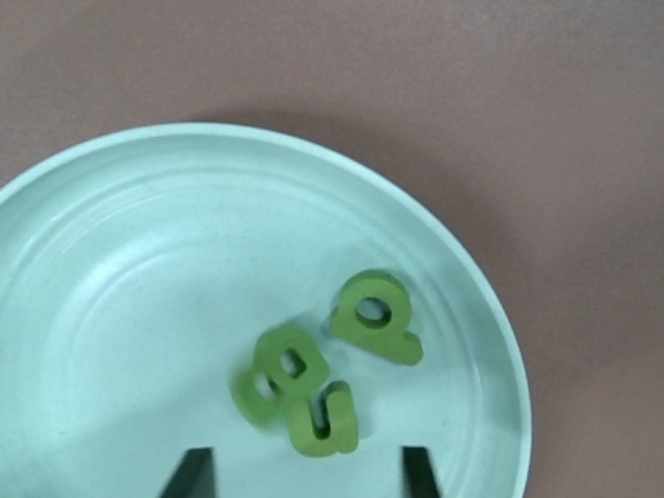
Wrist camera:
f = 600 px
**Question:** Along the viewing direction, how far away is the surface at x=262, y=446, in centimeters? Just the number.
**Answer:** 21.5

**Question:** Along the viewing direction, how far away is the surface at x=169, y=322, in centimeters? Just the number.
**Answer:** 20.7

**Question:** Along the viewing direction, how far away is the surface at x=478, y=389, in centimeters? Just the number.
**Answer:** 19.1

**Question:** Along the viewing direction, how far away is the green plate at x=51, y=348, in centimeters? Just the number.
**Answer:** 21.0

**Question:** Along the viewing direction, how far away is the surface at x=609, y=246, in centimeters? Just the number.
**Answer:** 19.7

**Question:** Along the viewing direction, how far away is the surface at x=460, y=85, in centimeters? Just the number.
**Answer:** 18.9

